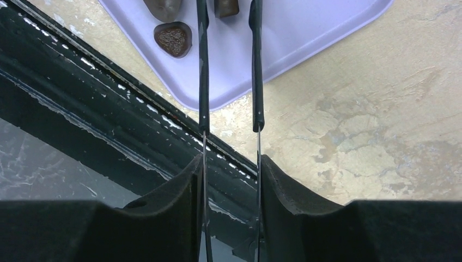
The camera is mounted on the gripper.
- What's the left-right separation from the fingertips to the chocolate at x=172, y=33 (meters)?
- 0.051m to the left
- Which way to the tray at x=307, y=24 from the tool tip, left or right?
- right
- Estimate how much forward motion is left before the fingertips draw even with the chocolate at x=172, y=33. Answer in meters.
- 0.107m
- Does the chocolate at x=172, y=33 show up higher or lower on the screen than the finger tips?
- higher
